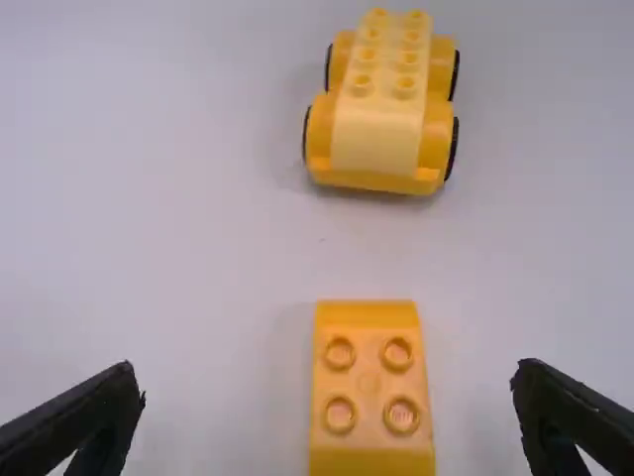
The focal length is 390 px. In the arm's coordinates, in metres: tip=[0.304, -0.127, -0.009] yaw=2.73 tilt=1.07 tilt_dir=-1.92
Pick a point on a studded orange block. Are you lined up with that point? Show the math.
Studded orange block: at (369, 381)
Going straight down, the gripper lands at: (330, 389)
Gap right in the picture ≈ 0.010 m
Gap up in the picture ≈ 0.002 m
Picture right, in the arm's axes = (cos(yaw), sin(yaw)) = (cos(2.73), sin(2.73)) = (-0.916, 0.400)
Picture up, in the arm's axes = (-sin(yaw), cos(yaw)) = (-0.400, -0.916)
Move = gap right × picture right + gap up × picture up = 0.010 × (-0.916, 0.400) + 0.002 × (-0.400, -0.916) = (-0.010, 0.002) m
Target = tip + move = (0.304, -0.127) + (-0.010, 0.002) = (0.294, -0.125) m
Distance to move = √((-0.010)² + 0.002²) = 0.010 m
Lined up (within 0.02 m)? 0.010 < 0.02, so yes
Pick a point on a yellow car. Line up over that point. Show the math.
Yellow car: at (381, 123)
Going straight down, the gripper lands at: (330, 389)
Gap right in the picture ≈ 0.021 m
Gap up in the picture ≈ 0.088 m
Picture right, in the arm's axes = (cos(yaw), sin(yaw)) = (cos(2.73), sin(2.73)) = (-0.916, 0.400)
Picture up, in the arm's axes = (-sin(yaw), cos(yaw)) = (-0.400, -0.916)
Move = gap right × picture right + gap up × picture up = 0.021 × (-0.916, 0.400) + 0.088 × (-0.400, -0.916) = (-0.054, -0.072) m
Target = tip + move = (0.304, -0.127) + (-0.054, -0.072) = (0.250, -0.199) m
Distance to move = √((-0.054)² + (-0.072)²) = 0.090 m
Lined up before the move (within 0.02 m)? 0.090 ≥ 0.02, so no
